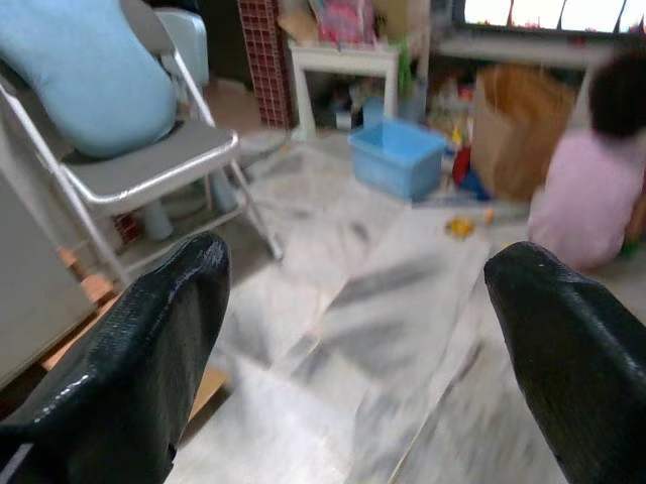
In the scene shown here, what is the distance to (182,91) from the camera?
1247 mm

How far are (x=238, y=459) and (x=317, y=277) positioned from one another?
524mm

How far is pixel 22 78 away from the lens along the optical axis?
0.909 metres

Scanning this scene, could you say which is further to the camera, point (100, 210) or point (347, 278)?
point (347, 278)

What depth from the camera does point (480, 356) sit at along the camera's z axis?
96.8 cm

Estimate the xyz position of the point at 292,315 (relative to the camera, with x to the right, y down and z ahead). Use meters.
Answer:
(-0.080, 0.209, 1.109)

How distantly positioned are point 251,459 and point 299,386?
181mm

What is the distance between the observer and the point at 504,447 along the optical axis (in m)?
0.822

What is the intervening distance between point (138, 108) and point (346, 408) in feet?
2.881

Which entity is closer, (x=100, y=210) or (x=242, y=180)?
(x=100, y=210)

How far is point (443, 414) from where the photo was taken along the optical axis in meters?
0.877

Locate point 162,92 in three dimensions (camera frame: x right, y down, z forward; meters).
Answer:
(-0.413, -0.377, 1.055)

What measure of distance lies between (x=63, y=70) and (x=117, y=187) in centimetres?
29.8

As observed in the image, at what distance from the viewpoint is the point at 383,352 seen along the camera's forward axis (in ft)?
3.272

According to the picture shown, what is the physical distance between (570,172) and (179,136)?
3.352 feet

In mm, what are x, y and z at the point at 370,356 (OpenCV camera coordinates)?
(119, 288, 993)

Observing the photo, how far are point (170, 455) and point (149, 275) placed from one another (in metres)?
0.033

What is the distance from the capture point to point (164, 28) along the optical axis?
3.643 feet

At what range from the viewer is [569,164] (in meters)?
1.042

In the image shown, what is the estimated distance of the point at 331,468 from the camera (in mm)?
816

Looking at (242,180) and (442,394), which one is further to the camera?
(242,180)
